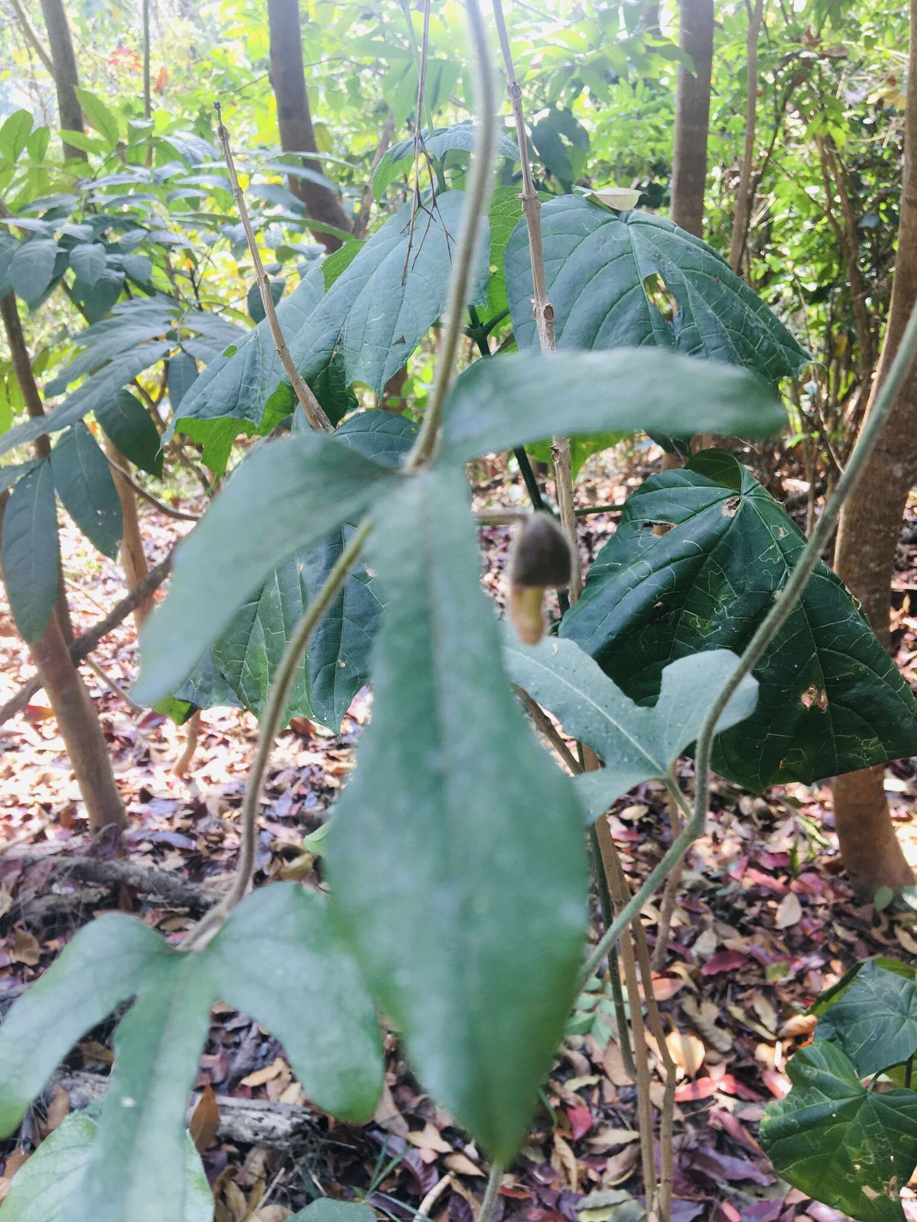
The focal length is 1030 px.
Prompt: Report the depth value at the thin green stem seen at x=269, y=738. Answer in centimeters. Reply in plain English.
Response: The estimated depth of the thin green stem seen at x=269, y=738 from the camera is 18.1 centimeters.

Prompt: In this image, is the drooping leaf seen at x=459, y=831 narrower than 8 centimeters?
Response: Yes

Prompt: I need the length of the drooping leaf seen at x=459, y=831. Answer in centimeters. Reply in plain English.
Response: The longest measurement of the drooping leaf seen at x=459, y=831 is around 10.2 centimeters.

